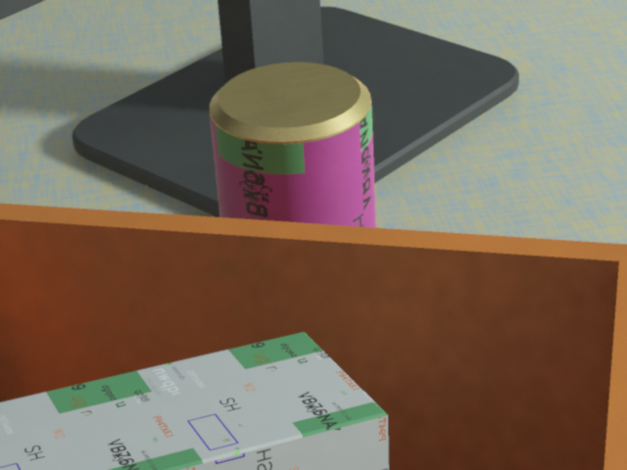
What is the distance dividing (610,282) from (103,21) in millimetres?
553

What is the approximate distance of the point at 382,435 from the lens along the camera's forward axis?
1.474ft

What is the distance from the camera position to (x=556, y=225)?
75.1 cm

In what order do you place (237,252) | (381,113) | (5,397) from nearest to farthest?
1. (237,252)
2. (5,397)
3. (381,113)

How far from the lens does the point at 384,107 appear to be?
844mm

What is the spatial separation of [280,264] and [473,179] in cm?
27.6

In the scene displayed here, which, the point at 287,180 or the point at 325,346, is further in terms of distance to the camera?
the point at 287,180

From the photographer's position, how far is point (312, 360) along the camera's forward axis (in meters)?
0.479

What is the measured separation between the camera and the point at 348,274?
20.98 inches

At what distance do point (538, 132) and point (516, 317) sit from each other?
12.56 inches

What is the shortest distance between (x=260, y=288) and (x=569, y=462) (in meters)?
0.131

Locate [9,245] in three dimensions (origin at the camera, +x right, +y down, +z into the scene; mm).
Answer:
(-111, 4, 557)

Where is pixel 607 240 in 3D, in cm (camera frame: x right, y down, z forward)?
(14.2, 0.3, 73.7)

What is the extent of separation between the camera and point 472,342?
1.763ft

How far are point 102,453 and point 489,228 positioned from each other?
35.8 cm

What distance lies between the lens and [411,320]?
538mm

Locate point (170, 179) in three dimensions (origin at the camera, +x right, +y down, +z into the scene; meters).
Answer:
(-0.074, -0.029, 0.789)

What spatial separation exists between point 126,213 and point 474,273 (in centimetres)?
12.7

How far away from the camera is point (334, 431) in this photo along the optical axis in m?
0.441

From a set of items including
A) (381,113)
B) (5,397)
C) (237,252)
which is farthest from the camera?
(381,113)

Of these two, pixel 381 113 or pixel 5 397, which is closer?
pixel 5 397

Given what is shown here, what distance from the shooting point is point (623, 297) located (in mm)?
490
